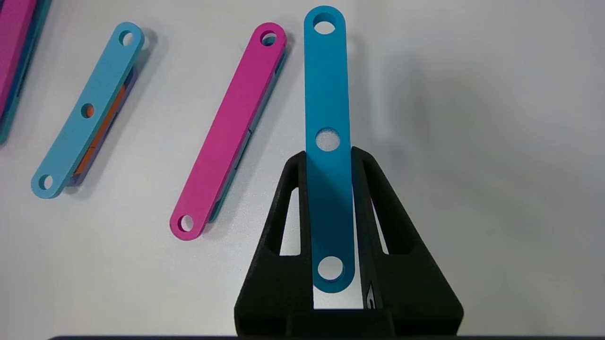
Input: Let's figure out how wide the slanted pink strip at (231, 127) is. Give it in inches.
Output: 0.8 in, roughly.
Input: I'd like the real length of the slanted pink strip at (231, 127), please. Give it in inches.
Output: It comes to about 5.1 in.
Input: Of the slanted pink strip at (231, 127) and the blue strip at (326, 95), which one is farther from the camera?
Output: The slanted pink strip is more distant.
